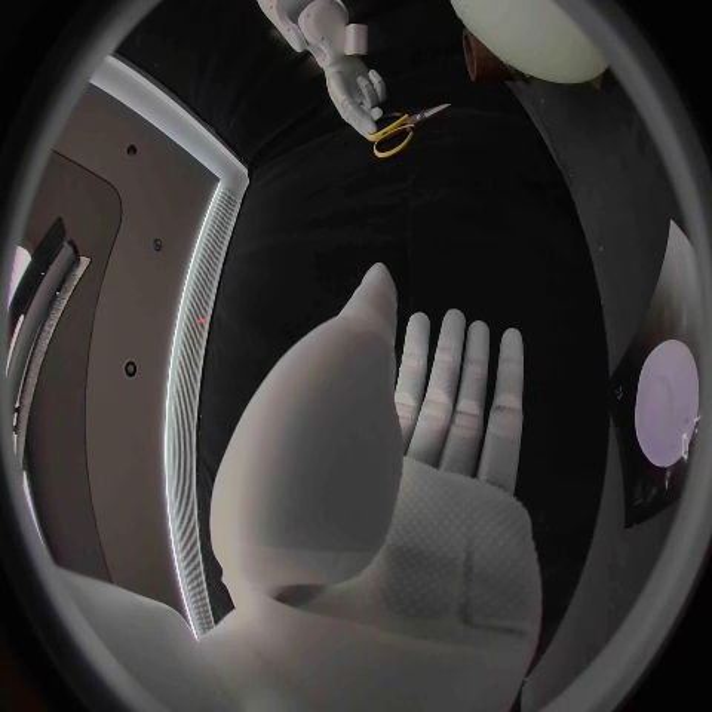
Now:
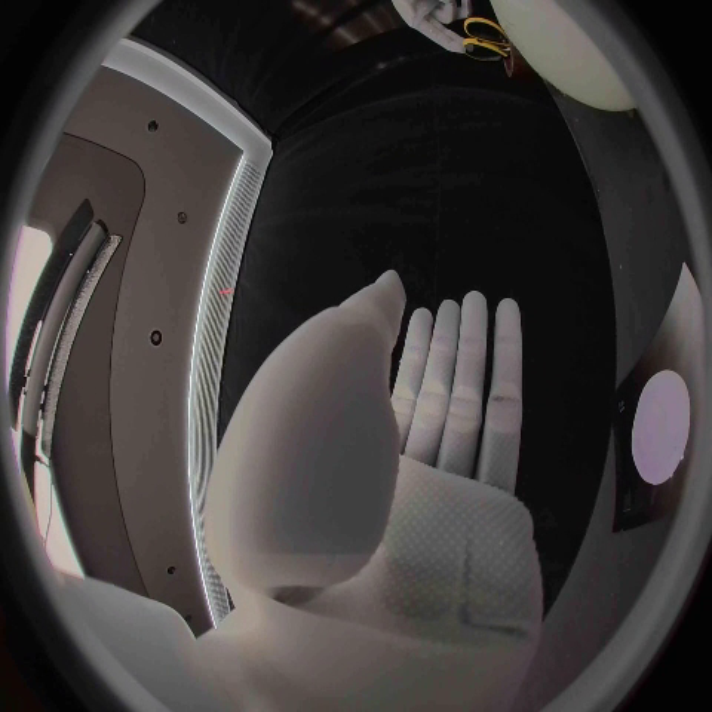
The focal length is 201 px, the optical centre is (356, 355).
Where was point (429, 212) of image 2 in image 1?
[401, 229]
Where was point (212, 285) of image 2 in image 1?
[189, 314]
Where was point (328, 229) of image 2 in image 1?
[302, 253]
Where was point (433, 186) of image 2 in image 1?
[405, 203]
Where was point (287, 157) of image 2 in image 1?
[262, 185]
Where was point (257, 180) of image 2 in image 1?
[233, 208]
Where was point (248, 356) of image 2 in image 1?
[225, 387]
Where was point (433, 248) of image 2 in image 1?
[407, 264]
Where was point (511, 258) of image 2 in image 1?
[486, 266]
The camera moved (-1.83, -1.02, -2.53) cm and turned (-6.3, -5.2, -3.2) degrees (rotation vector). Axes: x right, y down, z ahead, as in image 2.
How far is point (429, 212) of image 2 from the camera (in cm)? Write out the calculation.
Same point in image 1: (401, 229)
Lens distortion: too large to triangulate
Depth ≈ 60.5 cm
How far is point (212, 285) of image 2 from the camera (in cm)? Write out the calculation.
Same point in image 1: (189, 314)
Lens distortion: too large to triangulate
Depth ≈ 120.7 cm
